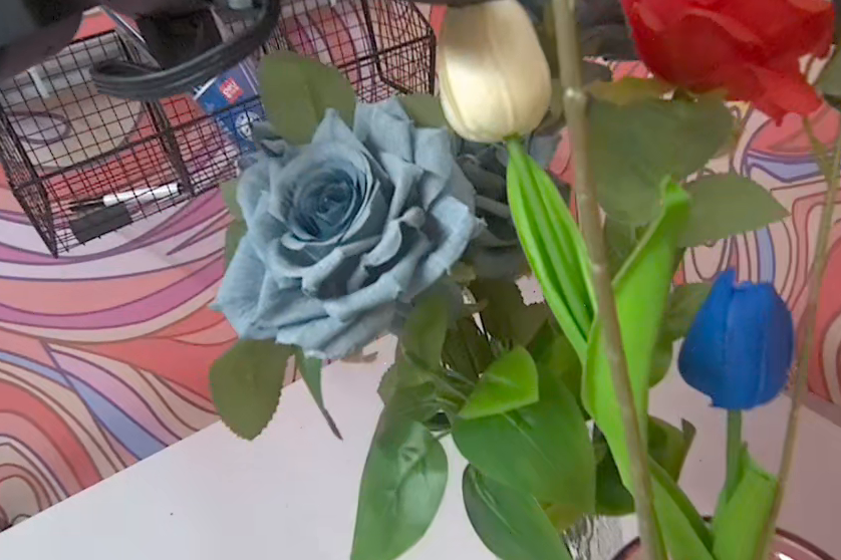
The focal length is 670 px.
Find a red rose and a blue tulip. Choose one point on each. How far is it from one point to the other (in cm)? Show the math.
Red rose: pixel (723, 12), depth ≈ 22.0 cm
Blue tulip: pixel (736, 350), depth ≈ 23.1 cm
Offset across the image ≈ 10.4 cm
Depth offset = 23.1 − 22.0 = 1.1 cm
Total distance = √(offset across the image² + depth offset²) = √(10.4² + 1.1²) = 10.5 cm
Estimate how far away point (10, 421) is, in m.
0.701
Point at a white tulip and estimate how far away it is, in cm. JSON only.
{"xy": [495, 79], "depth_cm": 19.4}
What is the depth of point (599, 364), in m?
0.218
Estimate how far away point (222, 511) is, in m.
0.645
